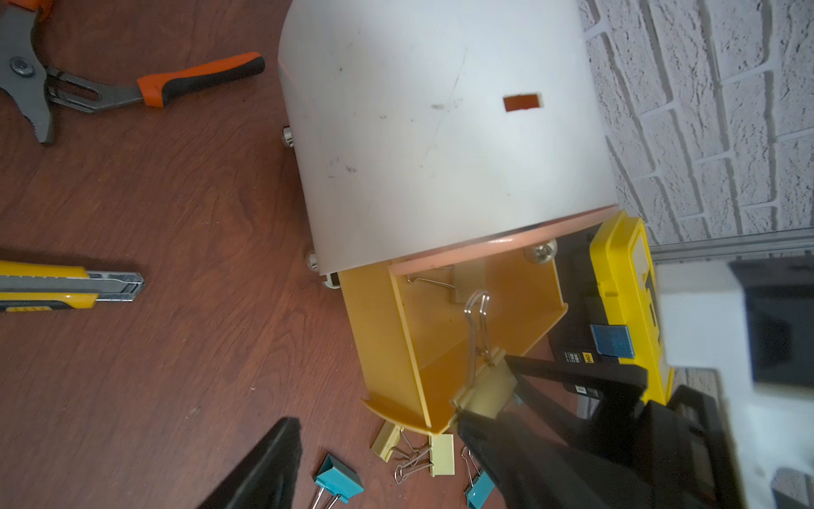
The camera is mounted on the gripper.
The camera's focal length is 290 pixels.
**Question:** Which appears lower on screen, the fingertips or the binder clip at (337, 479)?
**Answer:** the binder clip at (337, 479)

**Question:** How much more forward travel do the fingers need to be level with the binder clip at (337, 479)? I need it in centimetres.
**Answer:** 10.9

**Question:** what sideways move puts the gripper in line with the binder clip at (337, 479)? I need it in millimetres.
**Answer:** left 68

